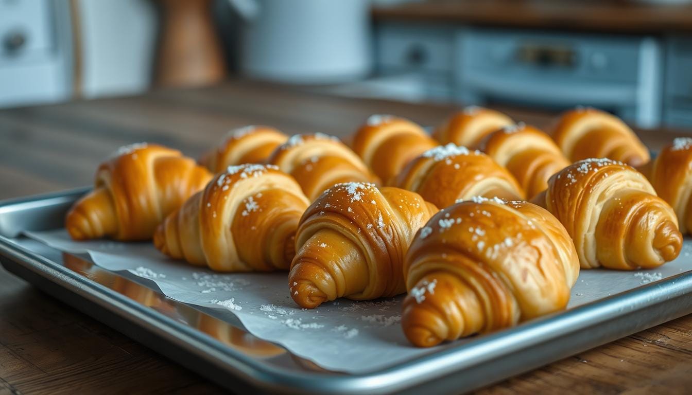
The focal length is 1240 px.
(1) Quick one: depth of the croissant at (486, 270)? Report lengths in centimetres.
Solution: The camera is 62.3 cm from the croissant at (486, 270).
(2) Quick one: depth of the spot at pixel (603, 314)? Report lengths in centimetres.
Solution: The camera is 62.2 cm from the spot at pixel (603, 314).
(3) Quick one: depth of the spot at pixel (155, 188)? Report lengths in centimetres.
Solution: The camera is 88.1 cm from the spot at pixel (155, 188).
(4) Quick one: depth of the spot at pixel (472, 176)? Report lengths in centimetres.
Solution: The camera is 79.5 cm from the spot at pixel (472, 176).
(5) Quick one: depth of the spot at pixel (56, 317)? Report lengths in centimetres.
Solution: The camera is 73.5 cm from the spot at pixel (56, 317).
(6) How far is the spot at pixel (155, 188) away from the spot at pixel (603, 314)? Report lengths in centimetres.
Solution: Somewhere around 37.5 cm.
